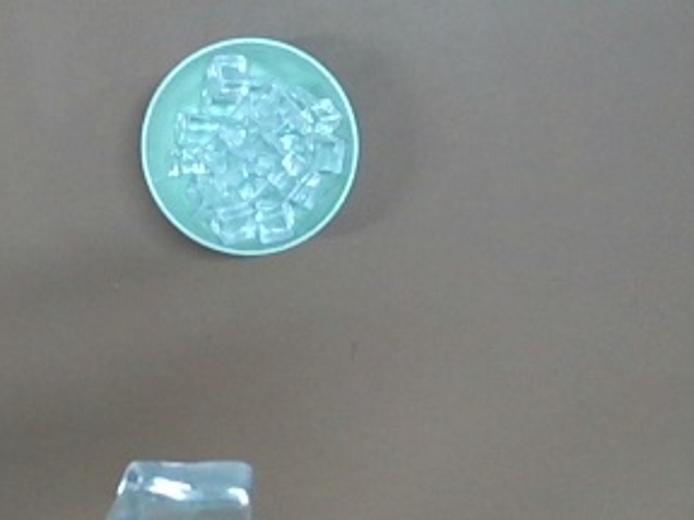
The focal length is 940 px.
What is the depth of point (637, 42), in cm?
60.6
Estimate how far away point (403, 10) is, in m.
0.609
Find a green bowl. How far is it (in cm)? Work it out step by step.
Pixel: (295, 68)
Opposite edges: (140, 145), (357, 145)
Size in pixels = 357 - 140 = 217 px
True size ≈ 13.5 cm
Depth = focal length × true size / size in pixels = 940 × 13.5 / 217 = 58.5 cm
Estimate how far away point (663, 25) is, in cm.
60.4
